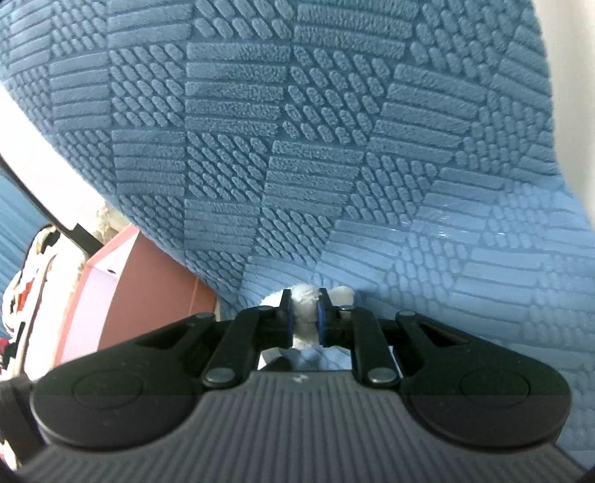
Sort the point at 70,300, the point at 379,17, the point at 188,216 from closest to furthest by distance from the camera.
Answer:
the point at 379,17 → the point at 188,216 → the point at 70,300

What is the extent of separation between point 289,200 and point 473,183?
0.15 m

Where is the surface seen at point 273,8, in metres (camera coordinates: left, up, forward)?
(0.015, 0.119, 0.115)

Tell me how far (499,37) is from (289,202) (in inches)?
7.75

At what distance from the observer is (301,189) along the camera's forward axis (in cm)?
20.7

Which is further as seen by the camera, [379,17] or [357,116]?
[357,116]

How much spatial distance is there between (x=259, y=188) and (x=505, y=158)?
19.6 centimetres

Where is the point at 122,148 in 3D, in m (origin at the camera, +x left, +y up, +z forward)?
(0.139, 0.062, 0.178)

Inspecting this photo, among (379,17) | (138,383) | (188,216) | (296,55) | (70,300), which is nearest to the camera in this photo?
(138,383)

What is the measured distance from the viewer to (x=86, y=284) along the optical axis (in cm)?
41.8

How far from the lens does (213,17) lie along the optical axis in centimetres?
11.7

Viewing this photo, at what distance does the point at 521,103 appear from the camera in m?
0.13

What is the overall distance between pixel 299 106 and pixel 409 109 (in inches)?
2.79

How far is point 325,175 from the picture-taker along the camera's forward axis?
199mm

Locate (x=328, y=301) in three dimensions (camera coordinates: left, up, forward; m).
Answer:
(-0.013, -0.033, 0.117)

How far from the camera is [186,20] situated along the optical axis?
11.7cm

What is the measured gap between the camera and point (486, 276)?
16.7 cm

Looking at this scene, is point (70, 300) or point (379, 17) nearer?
point (379, 17)

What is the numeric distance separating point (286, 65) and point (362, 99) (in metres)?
0.05

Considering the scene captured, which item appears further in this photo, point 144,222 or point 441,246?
point 144,222

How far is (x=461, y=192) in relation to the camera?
0.639 feet

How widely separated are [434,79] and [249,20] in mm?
114

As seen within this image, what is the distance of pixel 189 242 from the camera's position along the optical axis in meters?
0.25
